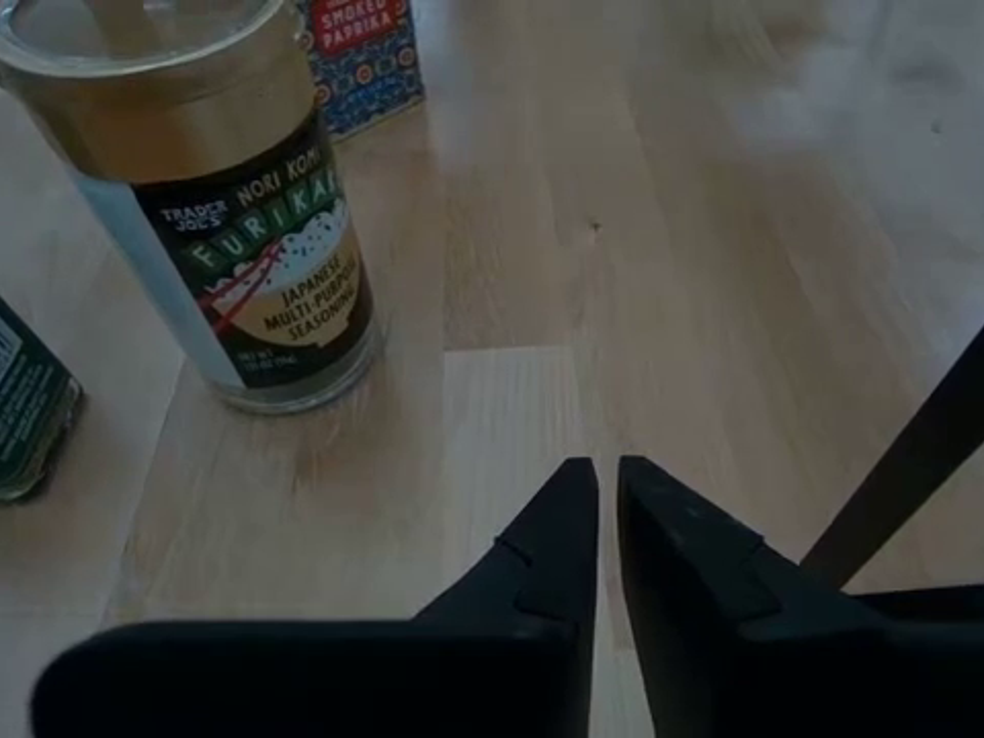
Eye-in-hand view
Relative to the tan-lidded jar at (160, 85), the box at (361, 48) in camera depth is farther.
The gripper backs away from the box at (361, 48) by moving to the right.
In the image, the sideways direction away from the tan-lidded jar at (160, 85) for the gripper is right.
